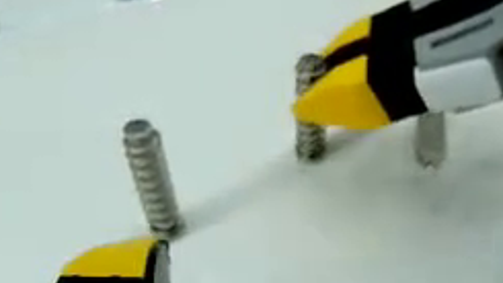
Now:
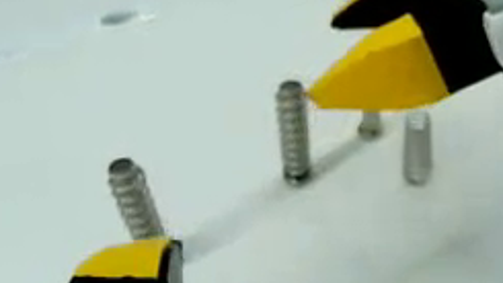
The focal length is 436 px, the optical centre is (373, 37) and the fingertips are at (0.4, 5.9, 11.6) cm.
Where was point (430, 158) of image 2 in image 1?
[443, 142]
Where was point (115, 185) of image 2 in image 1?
[130, 145]
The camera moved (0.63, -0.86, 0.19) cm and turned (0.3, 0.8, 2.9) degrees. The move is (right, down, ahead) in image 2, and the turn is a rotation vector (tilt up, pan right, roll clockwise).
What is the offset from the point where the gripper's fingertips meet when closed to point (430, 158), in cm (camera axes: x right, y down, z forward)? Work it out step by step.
In image 1: (443, 142)
Lens distortion: small
Corrected for the turn = (443, 142) rotated by (-0.3, -0.8, -2.9) degrees = (442, 141)
Parallax in y = 141 - 158 = -17 px
Pixels from centre = 141 - 37 = 104 px
Depth = (focal length · move down - pixels from centre · move ahead) / parallax = (436 · (-0.86) - 104 · 0.19) / (-17) = (-374.96 - 19.76) / (-17) = -394.72 / (-17) = 23.2 cm
Right of the camera ≈ 3.2 cm
Down from the camera ≈ 6.7 cm
From the fingertips = (right, down, depth) - fingertips = (3.2, 6.7, 23.2) - (0.4, 5.9, 11.6) = (2.8, 0.8, 11.6) cm
Between the fingers? no
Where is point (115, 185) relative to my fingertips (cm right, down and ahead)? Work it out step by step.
In image 1: (130, 145)
Lens distortion: too large to triangulate
Estimated depth ≈ 13.6 cm
Right of the camera ≈ -9.6 cm
Down from the camera ≈ 5.6 cm
From the fingertips = (right, down, depth) - fingertips = (-9.6, 5.6, 13.6) - (0.4, 5.9, 11.6) = (-10.0, -0.3, 2.0) cm
Between the fingers? no
